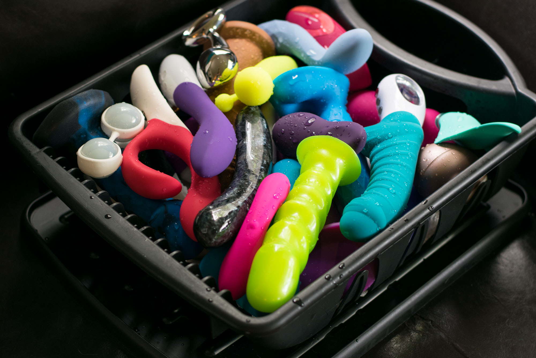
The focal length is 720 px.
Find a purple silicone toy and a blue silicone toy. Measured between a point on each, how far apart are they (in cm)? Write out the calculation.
Purple silicone toy: pixel (314, 127), depth ≈ 66.4 cm
Blue silicone toy: pixel (384, 176), depth ≈ 62.9 cm
Gap across the image ≈ 7.4 cm
Depth gap = 66.4 - 62.9 = 3.5 cm
Total distance = √(gap across the image² + depth gap²) = √(7.4² + 3.5²) = 8.2 cm
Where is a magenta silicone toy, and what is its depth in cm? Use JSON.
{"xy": [253, 234], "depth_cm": 59.6}
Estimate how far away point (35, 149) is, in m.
0.666
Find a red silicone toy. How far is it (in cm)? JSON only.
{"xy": [164, 181], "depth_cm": 63.8}
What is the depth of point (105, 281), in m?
0.714
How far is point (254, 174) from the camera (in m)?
0.648
